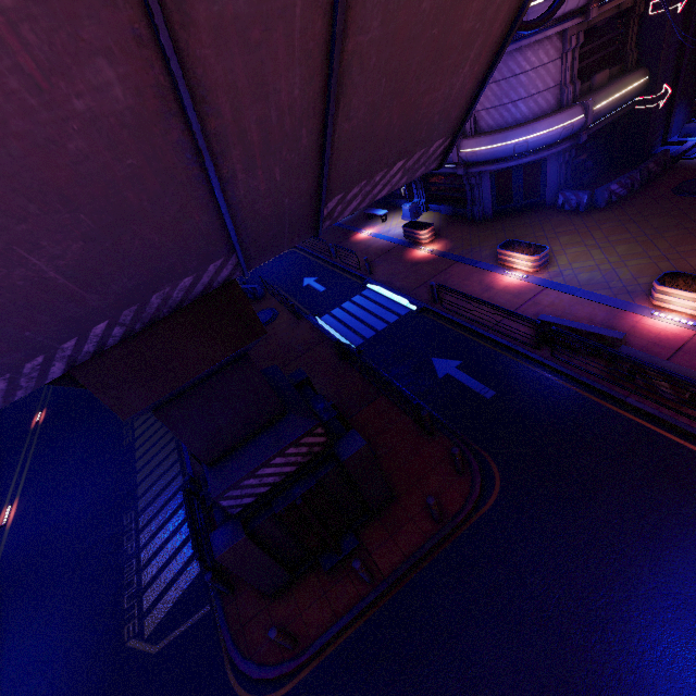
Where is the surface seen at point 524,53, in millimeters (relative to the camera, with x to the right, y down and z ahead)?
(7776, -12944, 15312)

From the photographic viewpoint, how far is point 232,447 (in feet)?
24.5

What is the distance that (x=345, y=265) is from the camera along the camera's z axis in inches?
880

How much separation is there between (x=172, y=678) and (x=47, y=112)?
11.6 metres

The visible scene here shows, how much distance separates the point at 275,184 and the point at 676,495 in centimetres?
1063

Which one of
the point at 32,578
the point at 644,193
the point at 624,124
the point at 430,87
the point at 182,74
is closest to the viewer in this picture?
the point at 182,74

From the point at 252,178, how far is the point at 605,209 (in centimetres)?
2018

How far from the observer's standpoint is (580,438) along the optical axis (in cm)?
959

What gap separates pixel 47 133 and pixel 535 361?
1299 centimetres

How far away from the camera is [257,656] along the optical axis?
8.04 meters

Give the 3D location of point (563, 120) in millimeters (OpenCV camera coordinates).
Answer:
(10032, -10588, 16172)

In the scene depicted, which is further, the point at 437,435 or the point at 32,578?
the point at 32,578

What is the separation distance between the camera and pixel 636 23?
1673 cm

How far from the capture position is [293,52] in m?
2.95

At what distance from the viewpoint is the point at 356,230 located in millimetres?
26484

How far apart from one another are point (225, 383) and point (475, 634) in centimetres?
733

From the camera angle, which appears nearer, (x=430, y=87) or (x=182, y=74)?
(x=182, y=74)

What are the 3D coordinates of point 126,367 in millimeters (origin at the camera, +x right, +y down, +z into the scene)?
(-3408, 293, 5359)

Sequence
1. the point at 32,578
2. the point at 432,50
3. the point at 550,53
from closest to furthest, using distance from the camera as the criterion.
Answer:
the point at 432,50, the point at 32,578, the point at 550,53

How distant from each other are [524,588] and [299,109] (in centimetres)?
968

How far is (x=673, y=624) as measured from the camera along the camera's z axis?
6484 mm

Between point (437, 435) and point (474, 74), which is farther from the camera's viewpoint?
point (437, 435)

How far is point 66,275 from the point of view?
3514 millimetres
